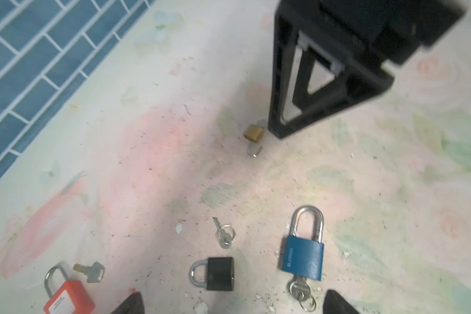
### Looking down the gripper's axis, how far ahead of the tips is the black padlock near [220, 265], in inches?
4.2 in forward.

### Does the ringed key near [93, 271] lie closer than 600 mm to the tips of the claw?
Yes.

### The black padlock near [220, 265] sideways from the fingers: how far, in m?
Estimate: 0.011 m left.

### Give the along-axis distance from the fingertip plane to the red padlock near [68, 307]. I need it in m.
It's 0.099 m.

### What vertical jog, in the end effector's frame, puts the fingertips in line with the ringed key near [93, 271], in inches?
The up/down offset of the ringed key near [93, 271] from the tool axis, in the end effector's frame, is 5.5 in down.

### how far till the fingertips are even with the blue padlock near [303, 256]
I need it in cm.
About 9.5 cm along the axis.

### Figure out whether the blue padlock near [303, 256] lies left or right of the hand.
The blue padlock near [303, 256]? right.

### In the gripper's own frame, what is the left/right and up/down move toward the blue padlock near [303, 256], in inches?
Move the gripper 2.9 in right and 2.9 in down.

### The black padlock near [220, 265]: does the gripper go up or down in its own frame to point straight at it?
Shift down.

